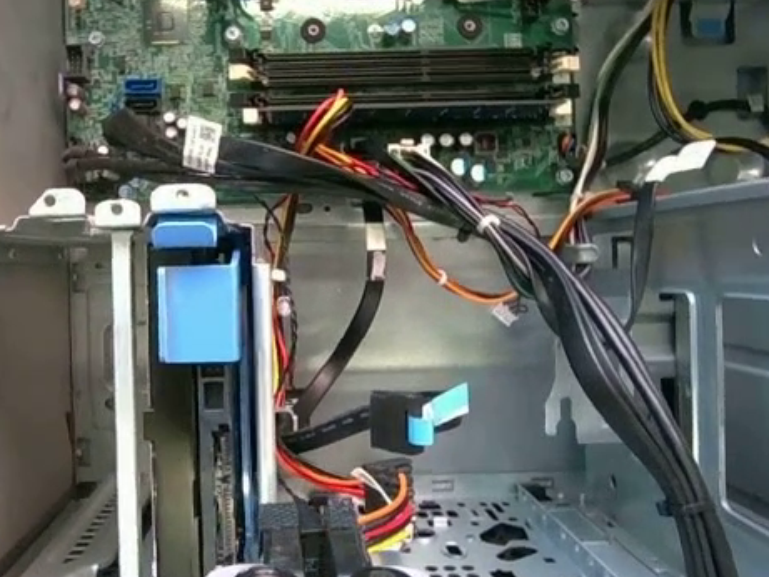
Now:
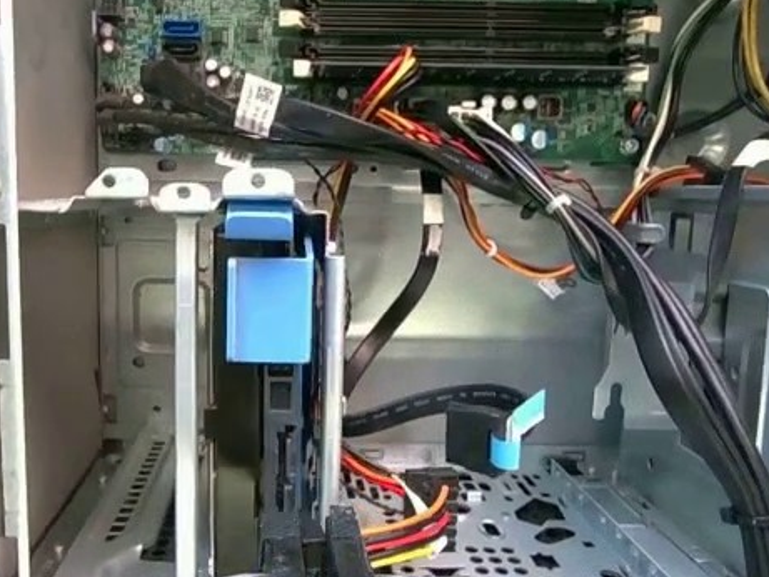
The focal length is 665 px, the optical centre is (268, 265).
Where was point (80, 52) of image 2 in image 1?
[48, 109]
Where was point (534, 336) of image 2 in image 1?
[492, 363]
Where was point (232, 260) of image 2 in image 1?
[162, 269]
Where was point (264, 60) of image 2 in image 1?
[219, 112]
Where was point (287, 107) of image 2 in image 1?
[229, 145]
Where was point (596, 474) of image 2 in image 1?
[564, 499]
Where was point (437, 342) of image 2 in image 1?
[399, 374]
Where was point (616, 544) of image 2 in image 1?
[575, 557]
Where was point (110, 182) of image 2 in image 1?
[51, 201]
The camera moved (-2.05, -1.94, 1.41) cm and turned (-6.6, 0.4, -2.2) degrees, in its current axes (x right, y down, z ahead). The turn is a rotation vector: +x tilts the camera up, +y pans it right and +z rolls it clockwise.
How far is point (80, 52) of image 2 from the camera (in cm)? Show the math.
In image 1: (48, 109)
Lens distortion: small
Without the rotation = (48, 109) rotated by (6.6, -0.4, 2.2) degrees = (43, 16)
Parallax in x = 43 − 80 = -37 px
Pixels from centre = 43 − 268 = -225 px
Depth = (focal length × move right − pixels from centre × move ahead) / parallax = (665 × (-2.05) − (-225) × 1.41) / (-37) = (-1363.25 − (-317.25)) / (-37) = -1046 / (-37) = 28.3 cm
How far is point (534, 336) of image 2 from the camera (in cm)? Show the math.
In image 1: (492, 363)
Lens distortion: small
Without the rotation = (492, 363) rotated by (6.6, -0.4, 2.2) degrees = (482, 294)
Parallax in x = 482 − 534 = -52 px
Pixels from centre = 482 − 268 = 214 px
Depth = (focal length × move right − pixels from centre × move ahead) / parallax = (665 × (-2.05) − 214 × 1.41) / (-52) = (-1363.25 − 301.74) / (-52) = -1664.99 / (-52) = 32.0 cm
